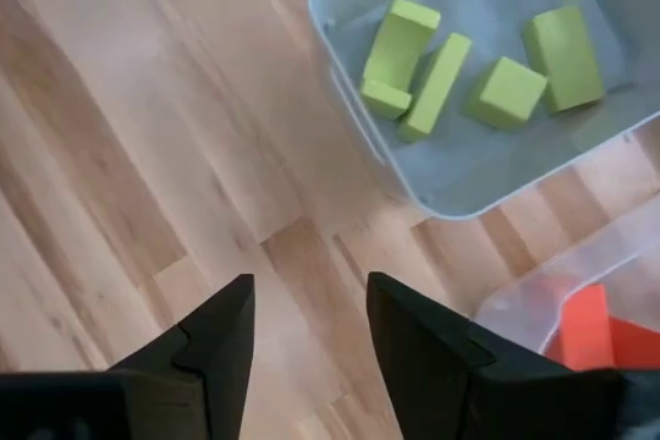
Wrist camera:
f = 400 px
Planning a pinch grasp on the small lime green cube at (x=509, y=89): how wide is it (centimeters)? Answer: 3.5 cm
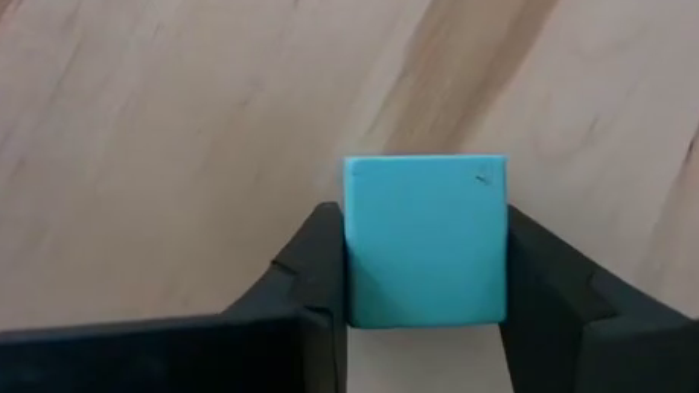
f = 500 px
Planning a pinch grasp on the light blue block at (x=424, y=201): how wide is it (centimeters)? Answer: 2.9 cm
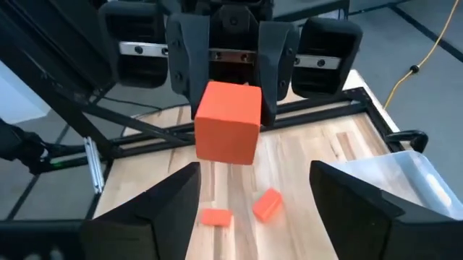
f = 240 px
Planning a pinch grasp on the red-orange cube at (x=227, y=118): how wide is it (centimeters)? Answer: 3.0 cm
